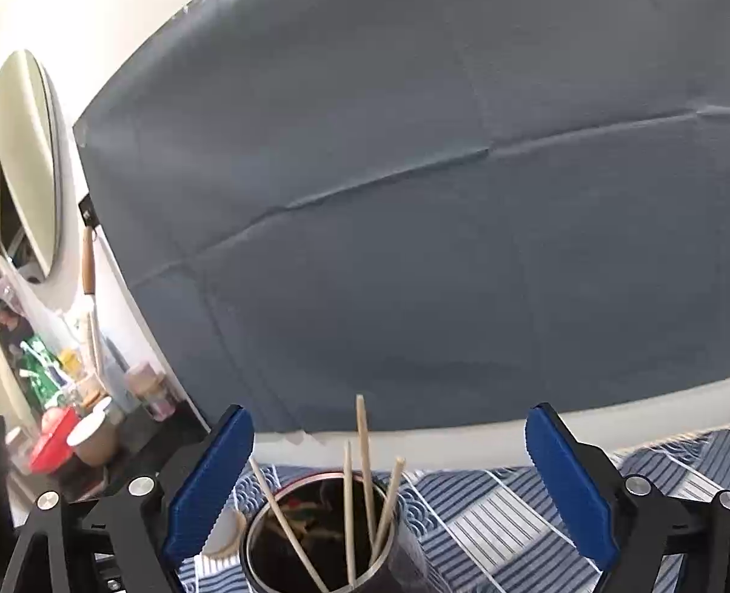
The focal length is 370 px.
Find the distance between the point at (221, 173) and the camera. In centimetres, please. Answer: approx. 38.8 centimetres
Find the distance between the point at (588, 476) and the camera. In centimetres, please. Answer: approx. 6.8 centimetres
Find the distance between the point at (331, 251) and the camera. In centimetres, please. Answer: approx. 38.3 centimetres
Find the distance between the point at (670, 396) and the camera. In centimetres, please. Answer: approx. 31.9 centimetres
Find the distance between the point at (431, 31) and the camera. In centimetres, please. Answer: approx. 26.1 centimetres
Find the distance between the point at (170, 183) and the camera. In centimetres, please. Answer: approx. 41.9 centimetres
